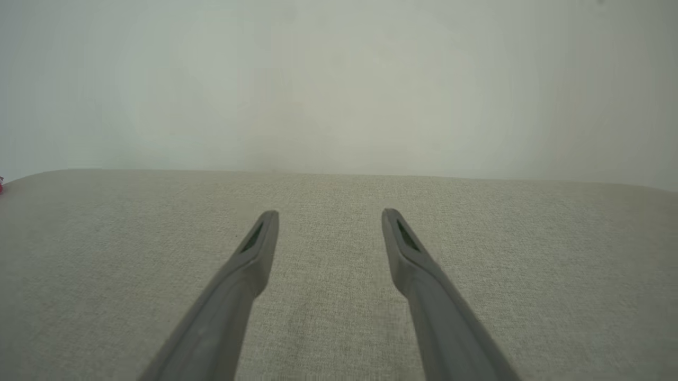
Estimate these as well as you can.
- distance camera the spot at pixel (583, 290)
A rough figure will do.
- About 7 inches
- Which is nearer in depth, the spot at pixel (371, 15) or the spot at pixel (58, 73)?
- The spot at pixel (371, 15)
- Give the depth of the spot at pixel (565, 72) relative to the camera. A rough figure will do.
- About 14 inches
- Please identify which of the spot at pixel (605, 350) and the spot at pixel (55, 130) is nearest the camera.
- The spot at pixel (605, 350)
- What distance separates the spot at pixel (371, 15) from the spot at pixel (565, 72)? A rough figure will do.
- About 11 inches
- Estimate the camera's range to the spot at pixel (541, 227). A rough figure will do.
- About 9 inches
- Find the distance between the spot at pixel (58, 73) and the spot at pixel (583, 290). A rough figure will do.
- About 34 inches
